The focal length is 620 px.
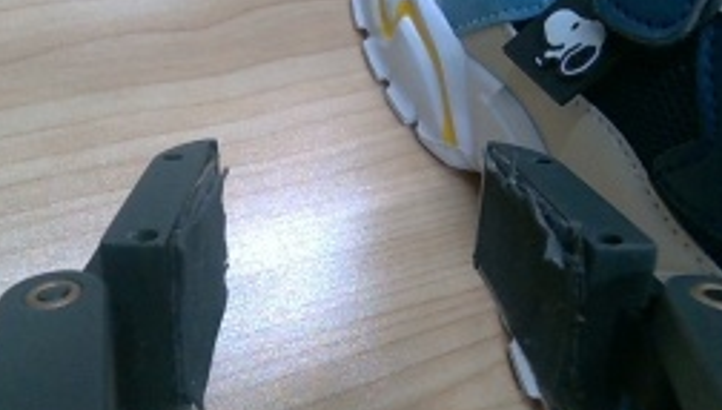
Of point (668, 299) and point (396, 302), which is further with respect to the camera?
point (396, 302)

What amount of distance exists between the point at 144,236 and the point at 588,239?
0.055 metres

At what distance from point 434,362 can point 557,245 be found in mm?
67

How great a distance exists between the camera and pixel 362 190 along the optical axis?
158mm

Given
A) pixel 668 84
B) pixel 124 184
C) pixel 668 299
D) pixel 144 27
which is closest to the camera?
pixel 668 299

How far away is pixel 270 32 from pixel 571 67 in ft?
0.277

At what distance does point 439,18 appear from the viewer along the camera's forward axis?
0.160 m

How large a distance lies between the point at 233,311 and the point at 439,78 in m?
0.079

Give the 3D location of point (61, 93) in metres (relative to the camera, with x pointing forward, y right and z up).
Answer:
(0.139, -0.070, 0.026)

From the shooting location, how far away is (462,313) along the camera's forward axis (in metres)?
0.152

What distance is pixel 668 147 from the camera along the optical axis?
114 mm

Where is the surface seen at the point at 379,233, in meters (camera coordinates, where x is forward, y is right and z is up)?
(0.154, 0.004, -0.007)

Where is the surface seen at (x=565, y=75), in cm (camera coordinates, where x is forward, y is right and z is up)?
(12.5, 4.0, 2.5)

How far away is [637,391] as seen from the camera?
0.257 ft

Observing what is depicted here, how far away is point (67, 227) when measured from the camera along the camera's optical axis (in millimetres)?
125

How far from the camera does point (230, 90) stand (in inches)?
6.20

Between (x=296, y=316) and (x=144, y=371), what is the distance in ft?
0.196

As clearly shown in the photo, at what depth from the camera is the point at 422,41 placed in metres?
0.164

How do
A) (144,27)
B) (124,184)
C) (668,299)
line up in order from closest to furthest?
(668,299) → (124,184) → (144,27)

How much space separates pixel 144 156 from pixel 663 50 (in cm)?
10.7

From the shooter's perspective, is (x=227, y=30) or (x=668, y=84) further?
(x=227, y=30)

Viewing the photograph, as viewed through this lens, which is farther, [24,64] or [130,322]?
[24,64]

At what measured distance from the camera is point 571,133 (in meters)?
0.133
